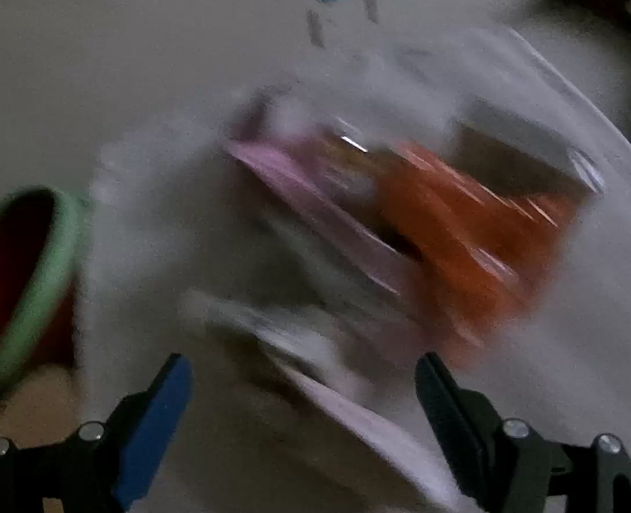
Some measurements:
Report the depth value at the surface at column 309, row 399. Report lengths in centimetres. The depth is 14.0 cm.
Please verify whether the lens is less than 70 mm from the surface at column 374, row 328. no
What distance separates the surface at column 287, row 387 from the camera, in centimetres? The camera is 15.5 cm from the surface at column 287, row 387.
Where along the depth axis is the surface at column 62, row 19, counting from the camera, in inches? That's 11.9 in.
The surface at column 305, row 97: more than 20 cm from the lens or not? yes
